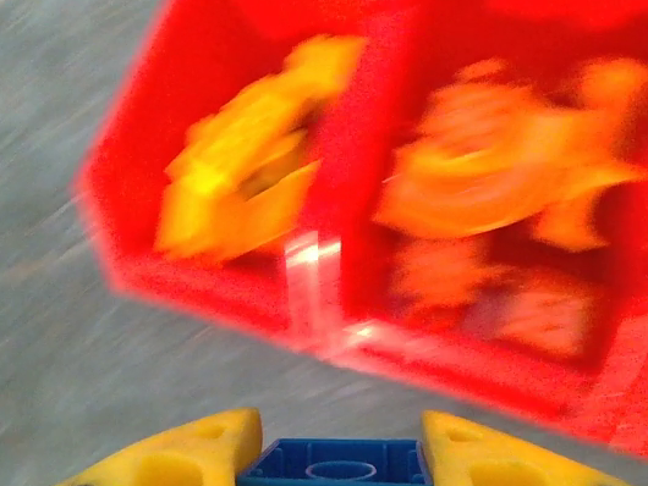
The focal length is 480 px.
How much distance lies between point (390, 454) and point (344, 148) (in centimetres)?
12.2

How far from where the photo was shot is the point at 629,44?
7.84 inches

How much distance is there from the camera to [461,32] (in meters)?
0.23

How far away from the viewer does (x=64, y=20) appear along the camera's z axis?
0.41 meters

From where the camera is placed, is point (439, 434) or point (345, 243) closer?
point (439, 434)

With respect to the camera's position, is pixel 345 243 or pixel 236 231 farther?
pixel 236 231

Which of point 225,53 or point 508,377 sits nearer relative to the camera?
point 508,377

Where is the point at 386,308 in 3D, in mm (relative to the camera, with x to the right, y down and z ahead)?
(30, 31, 225)

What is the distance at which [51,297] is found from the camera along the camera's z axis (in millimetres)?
310

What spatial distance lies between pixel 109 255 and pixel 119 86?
0.17 meters

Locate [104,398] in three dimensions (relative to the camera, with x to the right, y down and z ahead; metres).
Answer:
(-0.125, 0.089, 0.273)

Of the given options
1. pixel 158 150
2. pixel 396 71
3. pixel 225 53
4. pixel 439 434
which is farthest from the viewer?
pixel 225 53

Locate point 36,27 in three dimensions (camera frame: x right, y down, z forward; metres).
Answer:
(-0.244, -0.183, 0.417)

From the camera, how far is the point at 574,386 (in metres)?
0.16

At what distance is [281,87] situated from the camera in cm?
25.7

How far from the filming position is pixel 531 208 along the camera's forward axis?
18.4 cm

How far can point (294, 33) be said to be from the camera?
0.28 metres

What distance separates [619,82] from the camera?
0.592 ft

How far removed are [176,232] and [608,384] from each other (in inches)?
7.92

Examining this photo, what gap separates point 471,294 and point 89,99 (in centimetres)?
31.3

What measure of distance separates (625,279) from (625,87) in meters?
0.08

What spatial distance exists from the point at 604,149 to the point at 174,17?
209 mm

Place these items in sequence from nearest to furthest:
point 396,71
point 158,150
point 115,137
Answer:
point 396,71 → point 115,137 → point 158,150
